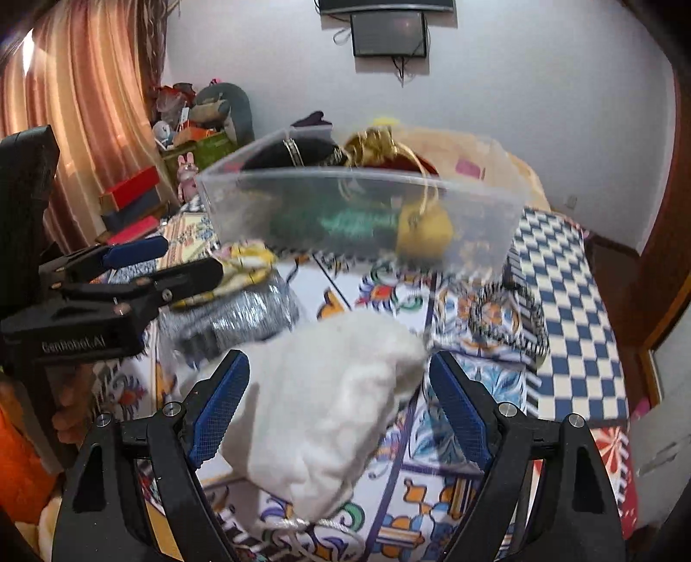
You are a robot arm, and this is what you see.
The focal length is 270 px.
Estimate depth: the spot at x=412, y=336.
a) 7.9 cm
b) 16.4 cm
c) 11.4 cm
c
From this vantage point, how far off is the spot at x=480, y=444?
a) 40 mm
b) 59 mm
b
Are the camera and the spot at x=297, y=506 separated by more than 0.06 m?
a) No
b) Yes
b
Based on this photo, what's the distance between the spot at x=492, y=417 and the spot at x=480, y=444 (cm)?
1.0 cm.
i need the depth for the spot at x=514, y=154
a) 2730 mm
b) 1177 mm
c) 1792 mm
b
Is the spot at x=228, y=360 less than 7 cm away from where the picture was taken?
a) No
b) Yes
a
